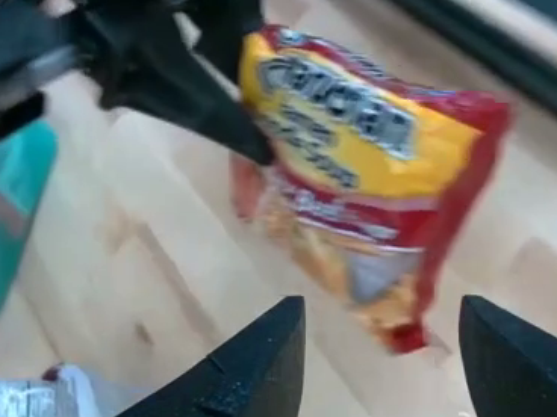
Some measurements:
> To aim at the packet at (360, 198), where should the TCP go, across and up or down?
left 6 millimetres / up 9 millimetres
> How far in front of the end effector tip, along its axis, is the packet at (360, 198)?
about 71 millimetres
